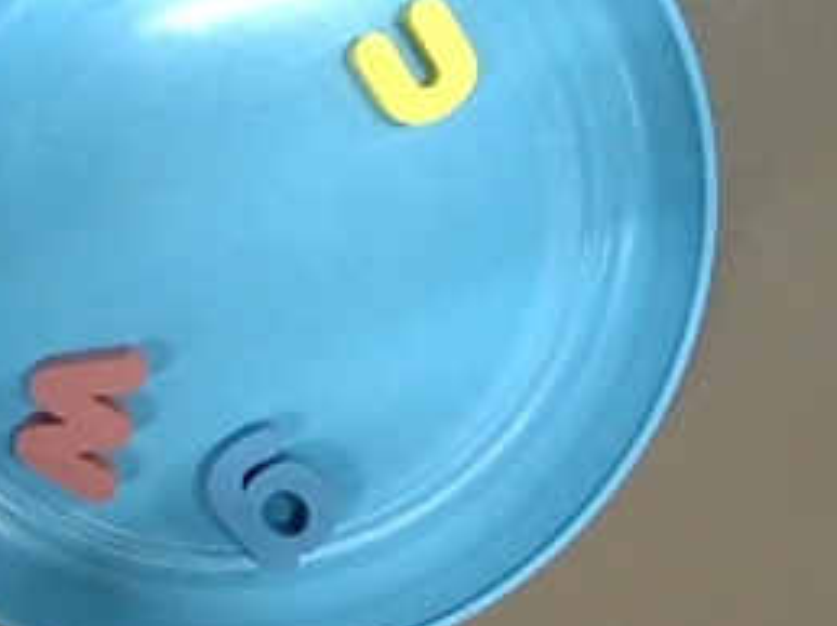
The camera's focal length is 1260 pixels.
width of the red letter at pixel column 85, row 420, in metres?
Probably around 0.024 m.

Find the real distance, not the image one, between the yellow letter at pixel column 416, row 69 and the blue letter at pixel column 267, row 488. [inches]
roughly 3.9 in

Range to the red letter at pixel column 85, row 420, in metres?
I'd estimate 0.275 m.

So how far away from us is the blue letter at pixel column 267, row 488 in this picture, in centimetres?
That's 28.5 cm.

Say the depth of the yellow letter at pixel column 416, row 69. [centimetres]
Somewhere near 27.4 cm.

